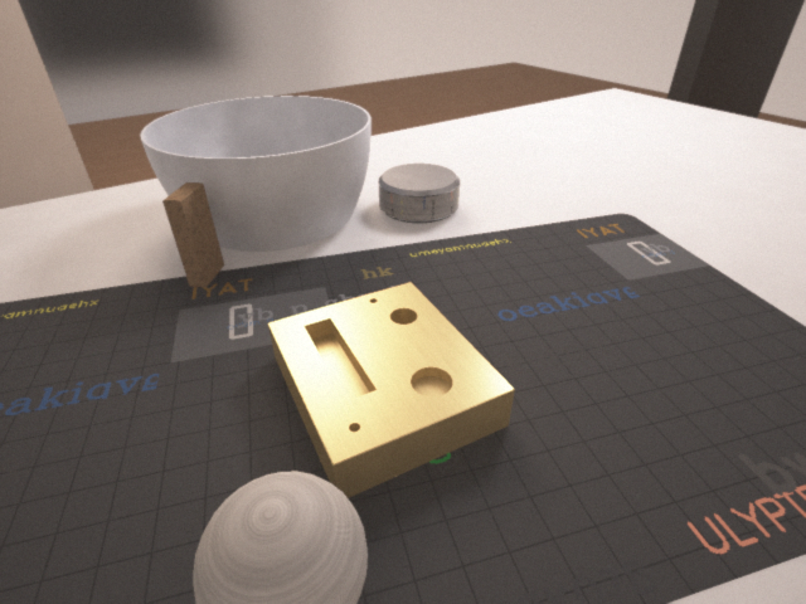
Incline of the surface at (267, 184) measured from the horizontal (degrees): 84 deg
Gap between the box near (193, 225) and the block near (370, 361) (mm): 113mm
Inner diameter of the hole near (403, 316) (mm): 18mm
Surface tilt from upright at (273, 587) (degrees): 51 deg
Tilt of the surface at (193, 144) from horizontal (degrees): 80 deg
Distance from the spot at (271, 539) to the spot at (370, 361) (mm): 128mm
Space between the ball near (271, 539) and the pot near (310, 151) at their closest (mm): 253mm
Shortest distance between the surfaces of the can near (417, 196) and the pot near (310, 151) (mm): 14mm
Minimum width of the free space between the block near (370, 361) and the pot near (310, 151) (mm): 124mm
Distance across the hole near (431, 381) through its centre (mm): 23mm
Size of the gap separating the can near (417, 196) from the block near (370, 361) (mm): 150mm
